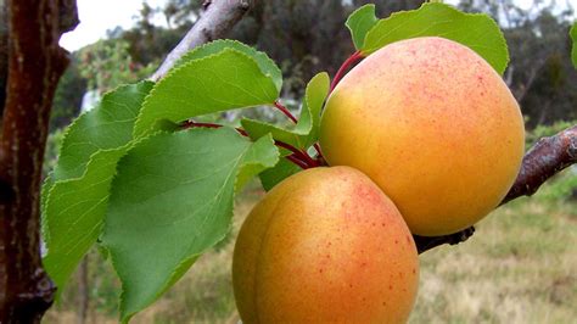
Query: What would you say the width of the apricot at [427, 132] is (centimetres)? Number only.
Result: 5
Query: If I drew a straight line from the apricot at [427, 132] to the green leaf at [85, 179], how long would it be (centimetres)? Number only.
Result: 9
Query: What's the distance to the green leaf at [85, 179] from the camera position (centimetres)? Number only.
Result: 28
